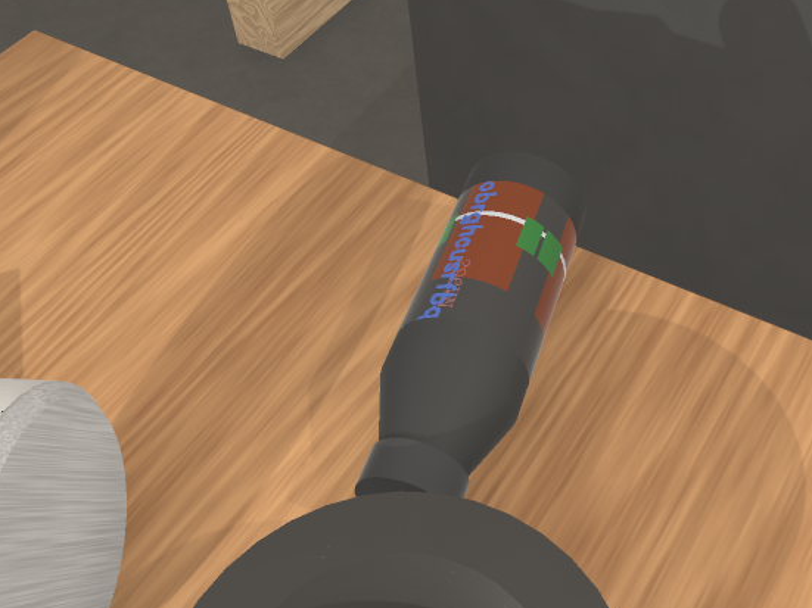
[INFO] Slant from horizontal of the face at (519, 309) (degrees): 45
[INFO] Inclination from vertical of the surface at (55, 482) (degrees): 0
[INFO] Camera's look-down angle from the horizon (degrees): 50
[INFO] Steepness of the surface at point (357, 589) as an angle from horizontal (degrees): 90
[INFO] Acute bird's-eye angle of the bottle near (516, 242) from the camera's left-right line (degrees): 70
